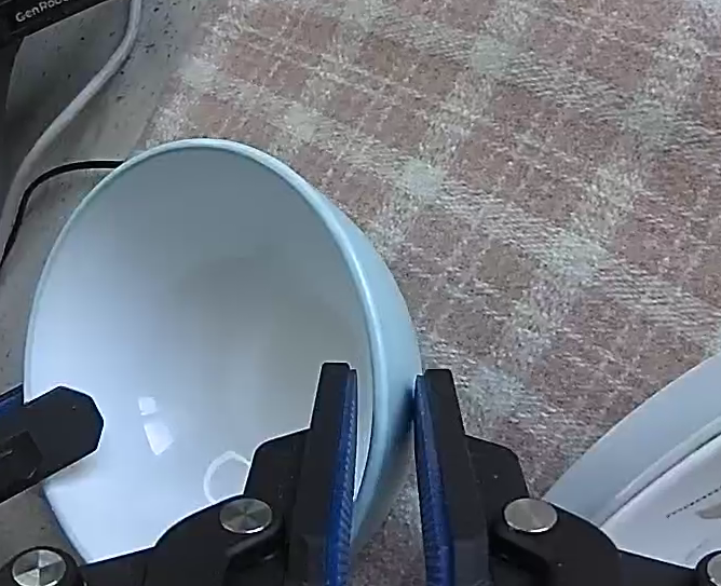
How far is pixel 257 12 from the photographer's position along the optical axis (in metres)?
0.21

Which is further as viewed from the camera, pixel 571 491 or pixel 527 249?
pixel 527 249

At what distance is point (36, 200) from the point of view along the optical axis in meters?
0.31

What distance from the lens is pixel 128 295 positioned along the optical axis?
0.561 ft

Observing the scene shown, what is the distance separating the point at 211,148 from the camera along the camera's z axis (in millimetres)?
141

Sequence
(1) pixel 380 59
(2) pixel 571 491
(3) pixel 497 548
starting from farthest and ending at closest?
(1) pixel 380 59 > (2) pixel 571 491 > (3) pixel 497 548

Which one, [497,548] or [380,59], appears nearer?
[497,548]

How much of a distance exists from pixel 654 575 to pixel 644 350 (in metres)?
0.08

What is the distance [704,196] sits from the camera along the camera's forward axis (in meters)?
0.14

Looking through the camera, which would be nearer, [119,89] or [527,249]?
[527,249]

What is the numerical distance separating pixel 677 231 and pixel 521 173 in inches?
1.69

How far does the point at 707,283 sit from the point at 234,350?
0.12 metres

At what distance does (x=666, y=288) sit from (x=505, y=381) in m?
0.05

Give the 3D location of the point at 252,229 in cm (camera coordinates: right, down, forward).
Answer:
(-2.6, -1.5, 15.6)

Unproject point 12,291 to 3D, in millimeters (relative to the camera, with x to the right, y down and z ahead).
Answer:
(-182, 3, 316)

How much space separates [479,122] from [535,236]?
3.5cm

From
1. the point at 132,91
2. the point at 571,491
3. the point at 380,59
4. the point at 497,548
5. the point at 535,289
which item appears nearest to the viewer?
the point at 497,548

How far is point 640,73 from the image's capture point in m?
0.15

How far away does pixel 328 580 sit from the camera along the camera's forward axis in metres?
0.07

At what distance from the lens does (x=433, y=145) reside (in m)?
0.18

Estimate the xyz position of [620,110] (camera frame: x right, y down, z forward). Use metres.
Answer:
(0.065, -0.045, 0.153)

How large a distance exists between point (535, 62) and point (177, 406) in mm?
134

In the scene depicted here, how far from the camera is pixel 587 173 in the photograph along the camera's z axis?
0.16 metres
